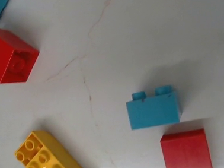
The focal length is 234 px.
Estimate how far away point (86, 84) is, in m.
0.195
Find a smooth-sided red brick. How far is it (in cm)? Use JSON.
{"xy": [187, 158], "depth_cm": 16.3}
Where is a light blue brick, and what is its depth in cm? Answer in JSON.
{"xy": [153, 110], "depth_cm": 14.8}
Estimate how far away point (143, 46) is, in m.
0.175
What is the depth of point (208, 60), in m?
0.162
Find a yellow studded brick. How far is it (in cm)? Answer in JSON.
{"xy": [50, 167], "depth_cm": 19.6}
